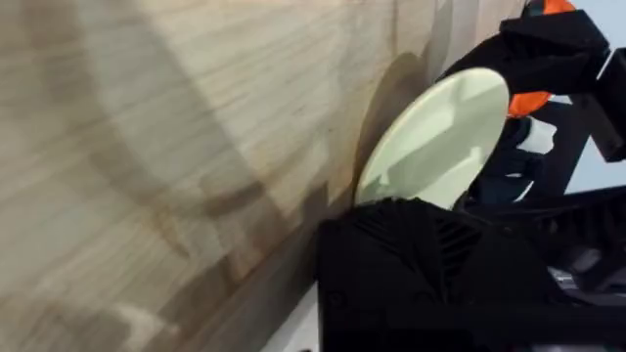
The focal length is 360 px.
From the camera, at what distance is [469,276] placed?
13.8 cm

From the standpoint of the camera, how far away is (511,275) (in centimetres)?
13.8

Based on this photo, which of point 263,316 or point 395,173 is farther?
point 395,173

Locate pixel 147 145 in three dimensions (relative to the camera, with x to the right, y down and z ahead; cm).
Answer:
(-3.4, -0.7, 7.5)

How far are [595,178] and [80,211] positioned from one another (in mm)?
2787

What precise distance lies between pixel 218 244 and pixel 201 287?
0.01m

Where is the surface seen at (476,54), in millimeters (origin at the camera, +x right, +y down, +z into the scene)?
(111, -84, 238)

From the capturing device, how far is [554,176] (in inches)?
87.91

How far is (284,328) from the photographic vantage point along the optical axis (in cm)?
15.8

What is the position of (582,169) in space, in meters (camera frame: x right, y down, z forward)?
(1.692, -0.062, 2.211)

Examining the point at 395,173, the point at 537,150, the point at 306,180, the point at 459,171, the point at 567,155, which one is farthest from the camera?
the point at 567,155

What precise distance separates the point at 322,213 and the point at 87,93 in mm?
109

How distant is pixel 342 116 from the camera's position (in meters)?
0.15

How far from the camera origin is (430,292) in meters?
0.13

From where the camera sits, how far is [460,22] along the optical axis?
0.28m

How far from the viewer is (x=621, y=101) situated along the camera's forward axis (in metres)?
0.22

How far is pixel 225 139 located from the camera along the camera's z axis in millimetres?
94

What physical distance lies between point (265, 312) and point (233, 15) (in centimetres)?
10.6

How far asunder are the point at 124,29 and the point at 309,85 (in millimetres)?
66

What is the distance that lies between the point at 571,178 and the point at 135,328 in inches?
108.04

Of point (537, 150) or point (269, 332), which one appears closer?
point (269, 332)

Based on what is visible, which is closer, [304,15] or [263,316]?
[304,15]

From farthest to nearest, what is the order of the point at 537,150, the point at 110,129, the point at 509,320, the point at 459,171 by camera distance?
the point at 537,150, the point at 459,171, the point at 509,320, the point at 110,129
